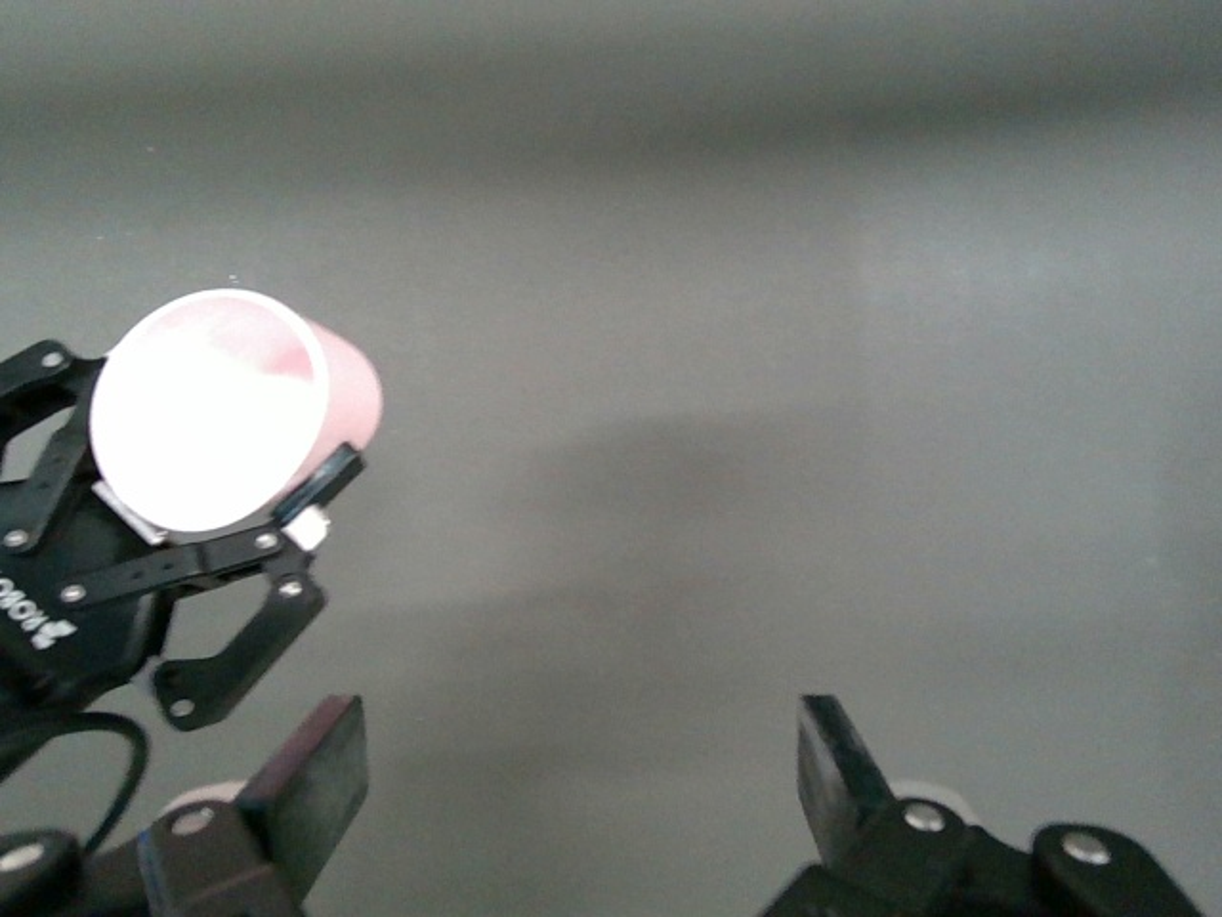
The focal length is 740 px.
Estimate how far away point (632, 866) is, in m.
0.559
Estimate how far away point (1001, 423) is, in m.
0.522
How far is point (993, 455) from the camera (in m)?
0.524
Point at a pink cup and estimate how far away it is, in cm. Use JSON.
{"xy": [226, 396], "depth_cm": 27.8}
